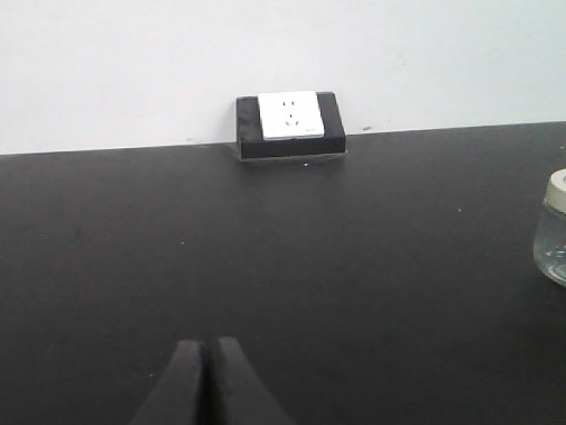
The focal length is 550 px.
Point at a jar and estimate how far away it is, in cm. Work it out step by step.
Pixel: (562, 229)
Endpoints: (555, 172), (555, 283)
Size in pixels = 283 - 172 = 111 px
True size ≈ 8.6 cm
Depth = focal length · true size / size in pixels = 550 · 8.6 / 111 = 42.6 cm
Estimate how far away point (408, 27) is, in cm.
79.2
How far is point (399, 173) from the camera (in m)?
0.689
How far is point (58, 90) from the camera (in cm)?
80.8
